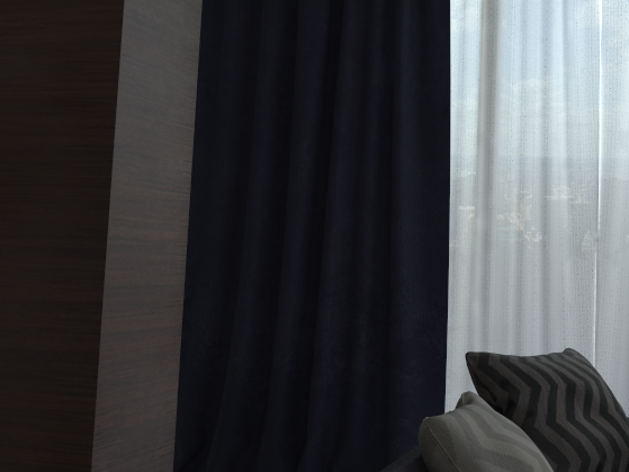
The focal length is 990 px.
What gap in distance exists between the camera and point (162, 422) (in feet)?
10.0

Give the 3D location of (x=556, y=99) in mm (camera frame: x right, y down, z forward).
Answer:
(998, -560, 4008)

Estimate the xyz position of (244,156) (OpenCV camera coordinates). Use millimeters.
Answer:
(-305, -354, 4416)

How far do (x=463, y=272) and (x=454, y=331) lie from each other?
0.25 metres

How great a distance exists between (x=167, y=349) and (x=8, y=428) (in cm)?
49

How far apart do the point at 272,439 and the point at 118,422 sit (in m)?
1.49

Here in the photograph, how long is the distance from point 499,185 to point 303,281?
36.4 inches

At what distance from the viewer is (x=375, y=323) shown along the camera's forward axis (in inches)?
165

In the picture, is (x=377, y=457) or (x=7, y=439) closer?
(x=7, y=439)

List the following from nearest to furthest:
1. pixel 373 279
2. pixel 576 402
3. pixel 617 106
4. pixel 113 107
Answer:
pixel 113 107, pixel 576 402, pixel 617 106, pixel 373 279

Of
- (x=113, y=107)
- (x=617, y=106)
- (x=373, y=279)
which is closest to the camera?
(x=113, y=107)

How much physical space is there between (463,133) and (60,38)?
6.15 ft

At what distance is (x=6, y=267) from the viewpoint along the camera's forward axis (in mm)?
2819

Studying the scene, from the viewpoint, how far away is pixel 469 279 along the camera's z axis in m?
4.13

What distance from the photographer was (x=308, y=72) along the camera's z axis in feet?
13.9

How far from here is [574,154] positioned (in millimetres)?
3954

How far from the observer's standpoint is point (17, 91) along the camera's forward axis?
2.83 meters

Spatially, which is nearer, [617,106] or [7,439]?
[7,439]

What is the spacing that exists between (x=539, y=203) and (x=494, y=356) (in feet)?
3.84

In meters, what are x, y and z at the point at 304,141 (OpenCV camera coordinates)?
(-0.04, -0.40, 4.24)

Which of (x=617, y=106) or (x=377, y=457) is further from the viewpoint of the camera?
(x=377, y=457)

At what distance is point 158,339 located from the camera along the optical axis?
3004 mm

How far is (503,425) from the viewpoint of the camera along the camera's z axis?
2.23 metres
